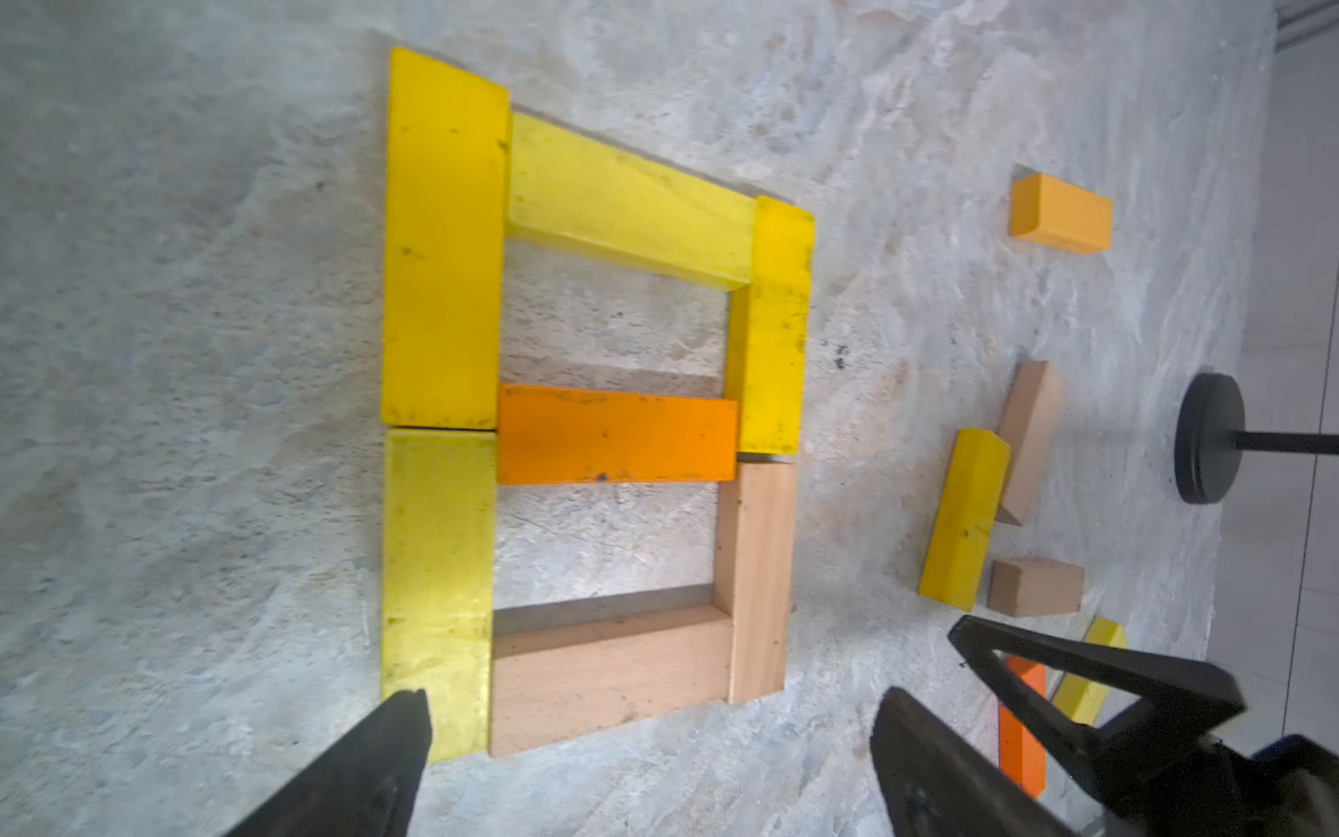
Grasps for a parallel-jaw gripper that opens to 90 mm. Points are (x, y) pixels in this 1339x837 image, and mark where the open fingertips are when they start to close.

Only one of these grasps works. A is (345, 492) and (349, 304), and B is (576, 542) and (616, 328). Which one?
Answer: B

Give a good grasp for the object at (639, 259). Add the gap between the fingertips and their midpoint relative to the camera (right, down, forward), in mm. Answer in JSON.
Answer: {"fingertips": [[582, 318], [658, 544]], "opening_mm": 79, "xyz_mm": [-9, 0, 162]}

